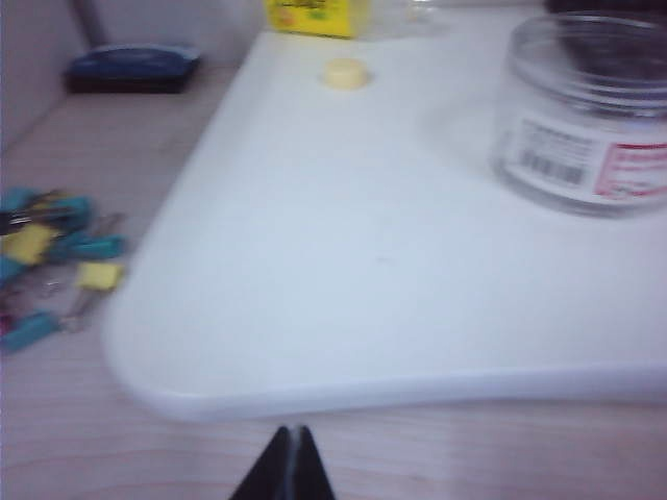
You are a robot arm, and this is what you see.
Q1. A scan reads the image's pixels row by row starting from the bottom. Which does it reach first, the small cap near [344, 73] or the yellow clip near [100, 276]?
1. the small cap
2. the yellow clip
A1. 2. the yellow clip

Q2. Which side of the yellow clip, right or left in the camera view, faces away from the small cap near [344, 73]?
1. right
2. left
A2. 2. left

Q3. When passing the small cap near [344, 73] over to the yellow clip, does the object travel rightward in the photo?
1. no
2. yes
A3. 1. no

